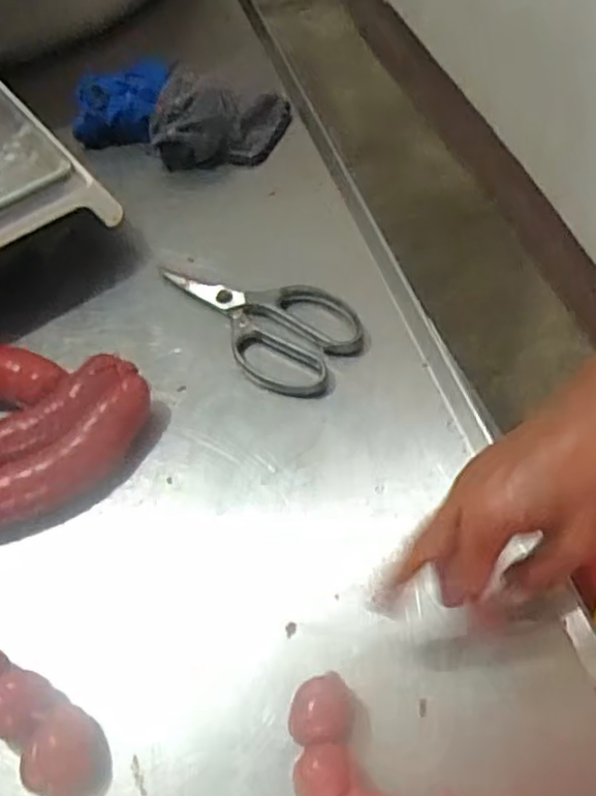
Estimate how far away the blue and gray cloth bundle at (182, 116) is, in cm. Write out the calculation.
Endpoints: (74, 89), (278, 144)
True size ≈ 22.0 cm
Size in the image = √((278 - 74)² + (144 - 89)²) = 211 px
Focal length ≈ 710 px
Distance from the camera = focal length × true size / size in the image = 710 × 22.0 / 211 = 74.0 cm
